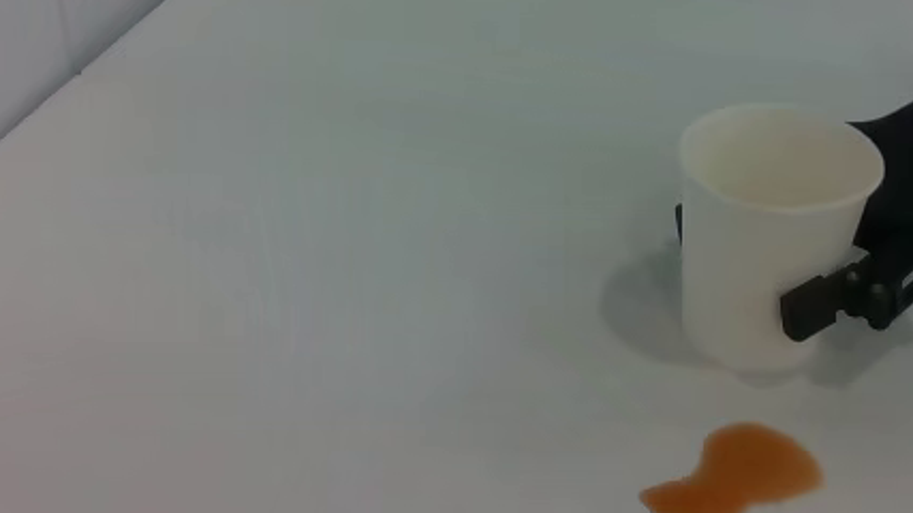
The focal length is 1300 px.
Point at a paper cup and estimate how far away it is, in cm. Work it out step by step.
Position in the image: (768, 234)
Endpoints: (780, 105), (780, 370)
Size in pixels = 370 − 105 = 265 px
Actual size ≈ 9.8 cm
Distance = focal length × actual size / size in pixels = 1300 × 9.8 / 265 = 48.1 cm
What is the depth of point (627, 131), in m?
0.617
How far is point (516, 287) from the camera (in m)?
0.513
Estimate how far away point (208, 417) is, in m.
0.446
